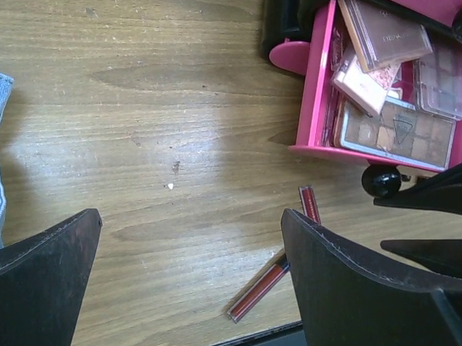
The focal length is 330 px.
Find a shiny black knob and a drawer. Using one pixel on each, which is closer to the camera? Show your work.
Shiny black knob: pixel (381, 179), depth ≈ 26.8 cm
Drawer: pixel (318, 92), depth ≈ 24.0 cm
Comparison: 24.0 < 26.8
Closer to the camera: drawer
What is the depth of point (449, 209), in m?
0.22
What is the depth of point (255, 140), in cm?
32.4
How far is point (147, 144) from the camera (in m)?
0.29
